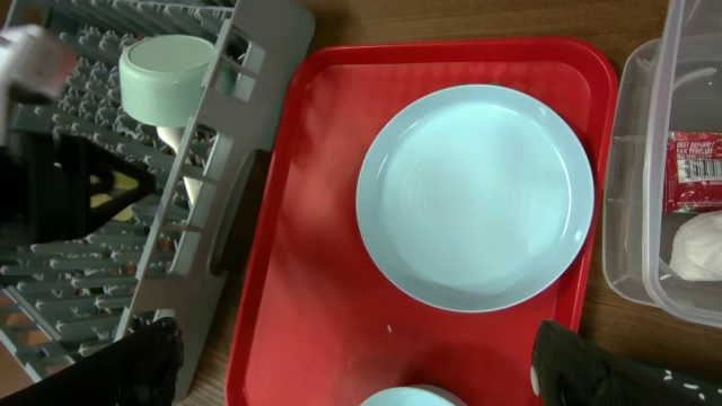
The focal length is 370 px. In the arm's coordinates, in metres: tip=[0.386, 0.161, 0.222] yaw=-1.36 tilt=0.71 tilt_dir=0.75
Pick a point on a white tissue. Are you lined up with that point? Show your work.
White tissue: at (695, 264)
Where the gripper would land if lowered vertically: (470, 287)
Error right in the image ≈ 0.135 m
Error up in the image ≈ 0.018 m
Image right, in the arm's axes = (cos(yaw), sin(yaw)) = (cos(-1.36), sin(-1.36)) = (0.209, -0.978)
Image up, in the arm's axes = (-sin(yaw), cos(yaw)) = (0.978, 0.209)
Move = error right × image right + error up × image up = 0.135 × (0.209, -0.978) + 0.018 × (0.978, 0.209) = (0.046, -0.128) m
Target = tip + move = (0.386, 0.161) + (0.046, -0.128) = (0.432, 0.033) m
Length of the move = √(0.046² + (-0.128)²) = 0.136 m
Lined up (within 0.02 m)? 0.136 ≥ 0.02, so no
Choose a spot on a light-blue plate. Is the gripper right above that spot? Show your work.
Light-blue plate: at (475, 190)
Where the gripper would land if lowered vertically: (470, 287)
Error right in the image ≈ 0.007 m
Error up in the image ≈ 0.080 m
Image right, in the arm's axes = (cos(yaw), sin(yaw)) = (cos(-1.36), sin(-1.36)) = (0.209, -0.978)
Image up, in the arm's axes = (-sin(yaw), cos(yaw)) = (0.978, 0.209)
Move = error right × image right + error up × image up = 0.007 × (0.209, -0.978) + 0.080 × (0.978, 0.209) = (0.080, 0.010) m
Target = tip + move = (0.386, 0.161) + (0.080, 0.010) = (0.466, 0.171) m
Length of the move = √(0.080² + 0.010²) = 0.081 m
Lined up (within 0.02 m)? 0.081 ≥ 0.02, so no
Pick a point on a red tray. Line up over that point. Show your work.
Red tray: at (340, 340)
Where the gripper would land if lowered vertically: (470, 287)
Error right in the image ≈ -0.122 m
Error up in the image ≈ -0.053 m
Image right, in the arm's axes = (cos(yaw), sin(yaw)) = (cos(-1.36), sin(-1.36)) = (0.209, -0.978)
Image up, in the arm's axes = (-sin(yaw), cos(yaw)) = (0.978, 0.209)
Move = error right × image right + error up × image up = -0.122 × (0.209, -0.978) + (-0.053) × (0.978, 0.209) = (-0.077, 0.108) m
Target = tip + move = (0.386, 0.161) + (-0.077, 0.108) = (0.309, 0.269) m
Length of the move = √((-0.077)² + 0.108²) = 0.133 m
Already lined up (within 0.02 m)? 0.133 ≥ 0.02, so no
